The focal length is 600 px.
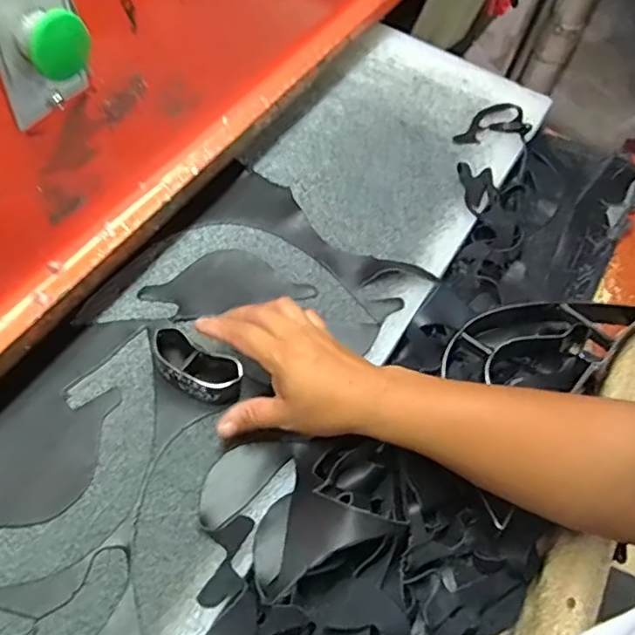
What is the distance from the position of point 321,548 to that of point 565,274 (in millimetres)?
416

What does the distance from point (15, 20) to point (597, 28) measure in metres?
2.02

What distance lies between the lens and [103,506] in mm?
444

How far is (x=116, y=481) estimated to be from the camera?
455 millimetres

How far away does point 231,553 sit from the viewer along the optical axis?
0.43 meters

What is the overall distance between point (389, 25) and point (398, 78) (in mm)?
108

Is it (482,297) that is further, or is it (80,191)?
(482,297)

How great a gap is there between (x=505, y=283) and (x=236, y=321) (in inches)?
12.87

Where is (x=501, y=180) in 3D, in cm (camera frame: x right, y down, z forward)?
(21.6, -16.0, 70.5)

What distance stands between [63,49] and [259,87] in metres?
0.29

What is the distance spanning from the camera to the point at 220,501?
458 mm

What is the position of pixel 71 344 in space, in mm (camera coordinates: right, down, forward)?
(-211, 24, 516)

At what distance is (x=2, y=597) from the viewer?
1.325 feet

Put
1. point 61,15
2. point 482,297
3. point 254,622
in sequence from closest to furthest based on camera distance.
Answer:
point 61,15 → point 254,622 → point 482,297

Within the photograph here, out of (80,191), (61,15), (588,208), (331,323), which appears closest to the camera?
(61,15)

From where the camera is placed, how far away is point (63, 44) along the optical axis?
13.62 inches

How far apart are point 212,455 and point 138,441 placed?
5.9 cm

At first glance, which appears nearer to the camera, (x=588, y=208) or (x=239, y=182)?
(x=239, y=182)

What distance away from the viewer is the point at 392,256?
621mm

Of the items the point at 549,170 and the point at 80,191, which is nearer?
the point at 80,191

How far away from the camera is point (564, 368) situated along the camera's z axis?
0.57 m

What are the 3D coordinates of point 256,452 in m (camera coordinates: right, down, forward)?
(-0.049, 0.108, 0.485)

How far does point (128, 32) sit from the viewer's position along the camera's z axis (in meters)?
0.42
